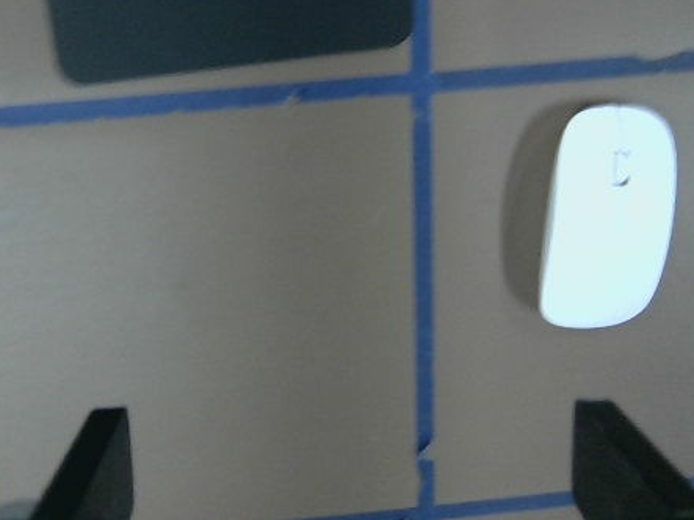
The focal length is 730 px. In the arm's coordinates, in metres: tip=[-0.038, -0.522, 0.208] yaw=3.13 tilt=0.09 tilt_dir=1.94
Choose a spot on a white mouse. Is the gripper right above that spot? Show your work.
White mouse: pixel (607, 215)
Where the gripper would land: (304, 196)
Gap right in the image ≈ 0.148 m
Gap up in the image ≈ -0.013 m
Image right, in the arm's axes = (cos(yaw), sin(yaw)) = (cos(3.13), sin(3.13)) = (-1.000, 0.012)
Image up, in the arm's axes = (-sin(yaw), cos(yaw)) = (-0.012, -1.000)
Move = gap right × image right + gap up × image up = 0.148 × (-1.000, 0.012) + (-0.013) × (-0.012, -1.000) = (-0.148, 0.015) m
Goal = tip + move = (-0.038, -0.522) + (-0.148, 0.015) = (-0.186, -0.507) m
Distance to move = √((-0.148)² + 0.015²) = 0.149 m
Lined up (within 0.02 m)? 0.149 ≥ 0.02, so no
